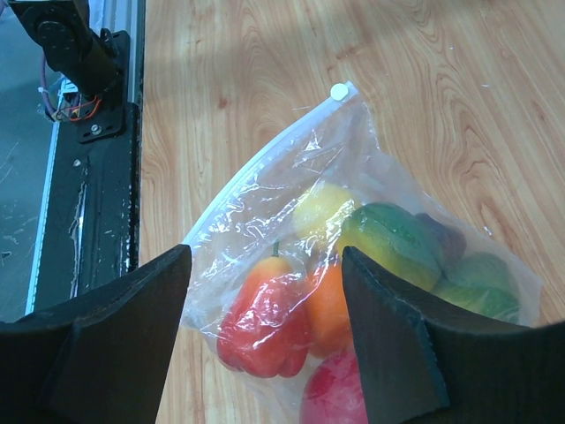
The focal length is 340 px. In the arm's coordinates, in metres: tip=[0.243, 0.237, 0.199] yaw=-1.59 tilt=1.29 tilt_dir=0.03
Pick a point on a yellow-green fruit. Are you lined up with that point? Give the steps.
Yellow-green fruit: at (383, 230)
Spot straight below the gripper: (295, 291)
Offset right in the image ~ 0.060 m
Offset up in the image ~ 0.037 m
Image right, in the arm's axes = (cos(yaw), sin(yaw)) = (cos(-1.59), sin(-1.59)) = (-0.019, -1.000)
Image up, in the arm's axes = (-sin(yaw), cos(yaw)) = (1.000, -0.019)
Move = offset right * image right + offset up * image up = 0.060 * (-0.019, -1.000) + 0.037 * (1.000, -0.019) = (0.036, -0.061) m
Target = tip + move = (0.243, 0.237) + (0.036, -0.061) = (0.279, 0.176) m
Length of the move = sqrt(0.036**2 + (-0.061)**2) = 0.071 m
Lined up (within 0.02 m)? 0.071 >= 0.02, so no
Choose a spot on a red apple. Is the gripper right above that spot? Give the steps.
Red apple: at (332, 399)
Spot straight below the gripper: (295, 291)
Offset right in the image ~ 0.018 m
Offset up in the image ~ -0.066 m
Image right, in the arm's axes = (cos(yaw), sin(yaw)) = (cos(-1.59), sin(-1.59)) = (-0.019, -1.000)
Image up, in the arm's axes = (-sin(yaw), cos(yaw)) = (1.000, -0.019)
Move = offset right * image right + offset up * image up = 0.018 * (-0.019, -1.000) + (-0.066) * (1.000, -0.019) = (-0.066, -0.017) m
Target = tip + move = (0.243, 0.237) + (-0.066, -0.017) = (0.177, 0.220) m
Length of the move = sqrt((-0.066)**2 + (-0.017)**2) = 0.068 m
Lined up (within 0.02 m)? 0.068 >= 0.02, so no
